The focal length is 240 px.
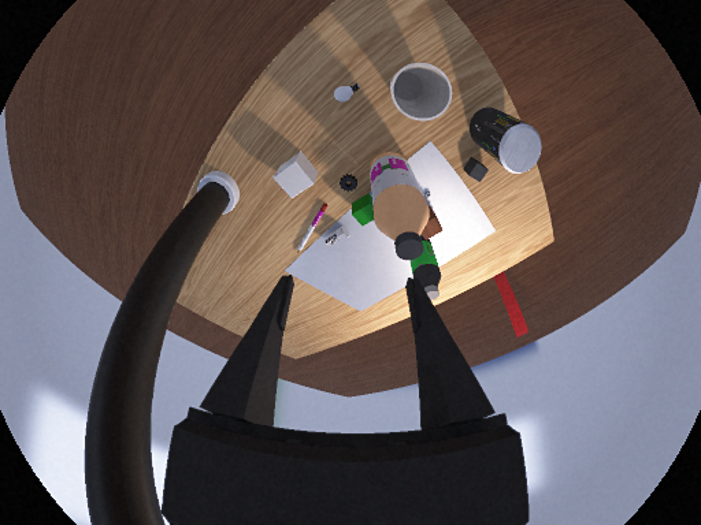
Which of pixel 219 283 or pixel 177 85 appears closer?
pixel 219 283

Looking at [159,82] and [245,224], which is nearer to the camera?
[245,224]

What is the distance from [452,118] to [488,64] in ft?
0.38

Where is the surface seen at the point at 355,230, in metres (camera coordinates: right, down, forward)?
(0.010, -0.065, 0.478)

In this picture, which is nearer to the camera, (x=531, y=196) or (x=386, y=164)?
(x=386, y=164)

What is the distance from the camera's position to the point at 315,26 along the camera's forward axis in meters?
0.21

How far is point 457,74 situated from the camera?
0.813ft

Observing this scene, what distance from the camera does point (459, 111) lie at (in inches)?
11.50

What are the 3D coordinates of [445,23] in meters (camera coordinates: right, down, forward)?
(0.134, -0.337, 0.190)

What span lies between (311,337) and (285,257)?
0.42 meters

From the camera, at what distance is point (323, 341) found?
867mm

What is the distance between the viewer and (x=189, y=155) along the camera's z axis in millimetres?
1154

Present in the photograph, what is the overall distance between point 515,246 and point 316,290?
535 mm

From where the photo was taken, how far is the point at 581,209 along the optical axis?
1.29 metres

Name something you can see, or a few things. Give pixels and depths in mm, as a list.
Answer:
- bulb [345,92]: 268 mm
- bottle [399,204]: 256 mm
- can [505,140]: 222 mm
- block [363,209]: 396 mm
- gear [348,179]: 385 mm
- cup [421,92]: 275 mm

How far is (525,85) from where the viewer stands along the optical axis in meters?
0.78

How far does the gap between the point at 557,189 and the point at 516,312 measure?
0.97 m

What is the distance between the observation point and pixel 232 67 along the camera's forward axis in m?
0.81
